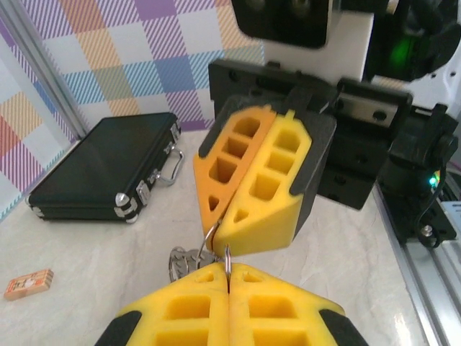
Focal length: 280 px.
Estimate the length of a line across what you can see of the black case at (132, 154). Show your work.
Actual span ≈ 31.0 cm
Endpoints: (70, 218), (173, 114)
Span in pixels = sqrt((173 - 70)^2 + (218 - 114)^2) = 146 px
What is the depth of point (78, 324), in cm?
37.2
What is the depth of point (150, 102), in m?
0.773
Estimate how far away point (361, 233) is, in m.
0.401
